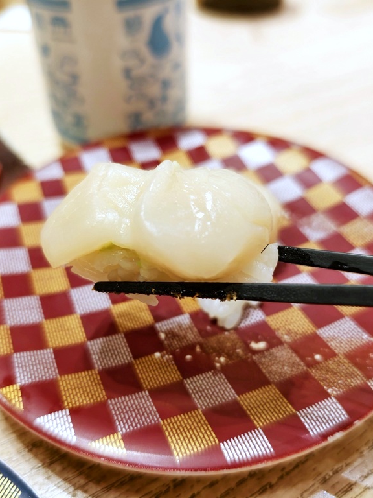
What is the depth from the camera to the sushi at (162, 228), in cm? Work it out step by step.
Opposite edges: (45, 221), (284, 221)
Actual size across the line of sight ~ 6.7 cm
Size in the image = 284 - 45 = 239 px
Focal length ~ 440 px
Depth = focal length * actual size / size in the image = 440 * 6.7 / 239 = 12.3 cm
